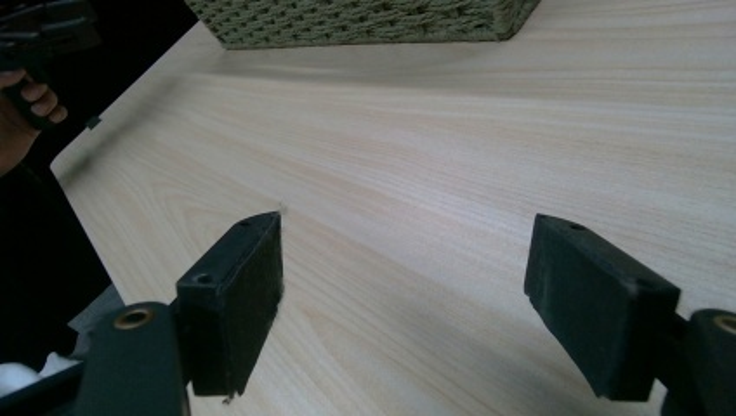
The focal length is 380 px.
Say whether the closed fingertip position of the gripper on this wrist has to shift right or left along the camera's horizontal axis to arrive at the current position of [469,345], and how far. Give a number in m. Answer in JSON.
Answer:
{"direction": "right", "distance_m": 0.026}

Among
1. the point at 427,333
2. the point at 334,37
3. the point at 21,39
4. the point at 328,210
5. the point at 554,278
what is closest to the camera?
the point at 554,278

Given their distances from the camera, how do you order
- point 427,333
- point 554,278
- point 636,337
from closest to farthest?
1. point 636,337
2. point 554,278
3. point 427,333

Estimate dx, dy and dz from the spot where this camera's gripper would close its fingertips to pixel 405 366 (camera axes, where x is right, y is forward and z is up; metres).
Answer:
(0.005, 0.023, -0.050)

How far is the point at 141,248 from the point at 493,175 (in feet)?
0.833

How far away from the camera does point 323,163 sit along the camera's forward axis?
0.229 meters

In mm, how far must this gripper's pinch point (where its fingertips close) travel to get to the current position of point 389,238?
60

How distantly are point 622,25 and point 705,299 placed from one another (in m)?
0.137

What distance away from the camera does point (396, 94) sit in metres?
0.234

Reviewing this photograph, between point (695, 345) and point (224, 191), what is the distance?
0.860 feet

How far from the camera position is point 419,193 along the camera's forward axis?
0.588 ft

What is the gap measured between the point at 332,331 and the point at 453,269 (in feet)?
0.186

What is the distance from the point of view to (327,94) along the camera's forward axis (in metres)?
0.277

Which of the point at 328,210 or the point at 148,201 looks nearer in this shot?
the point at 328,210

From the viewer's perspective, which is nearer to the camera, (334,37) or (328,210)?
(328,210)

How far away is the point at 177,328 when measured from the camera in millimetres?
65

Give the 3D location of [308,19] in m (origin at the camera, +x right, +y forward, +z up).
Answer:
(-0.049, 0.313, 0.157)

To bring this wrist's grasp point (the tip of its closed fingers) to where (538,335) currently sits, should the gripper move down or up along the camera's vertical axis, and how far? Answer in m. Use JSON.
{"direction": "down", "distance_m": 0.034}

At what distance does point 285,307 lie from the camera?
0.178m

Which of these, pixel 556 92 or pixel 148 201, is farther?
pixel 148 201

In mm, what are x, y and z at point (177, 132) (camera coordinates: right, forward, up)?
(-193, 383, 77)

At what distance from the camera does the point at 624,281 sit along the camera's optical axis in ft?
0.213

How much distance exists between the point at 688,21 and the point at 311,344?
0.212 m

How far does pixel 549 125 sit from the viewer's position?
6.50 inches

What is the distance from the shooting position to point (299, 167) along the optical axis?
0.240 m

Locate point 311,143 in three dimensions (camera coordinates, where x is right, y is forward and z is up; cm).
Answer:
(-3.7, 25.0, 4.3)

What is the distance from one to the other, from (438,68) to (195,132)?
0.805 feet
